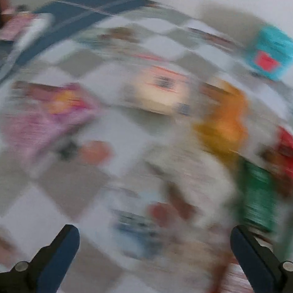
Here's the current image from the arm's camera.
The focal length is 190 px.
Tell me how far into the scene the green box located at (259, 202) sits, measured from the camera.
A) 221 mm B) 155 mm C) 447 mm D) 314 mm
B
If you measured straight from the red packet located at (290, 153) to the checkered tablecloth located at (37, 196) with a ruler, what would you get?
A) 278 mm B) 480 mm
A
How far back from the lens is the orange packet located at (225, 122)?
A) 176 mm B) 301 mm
A
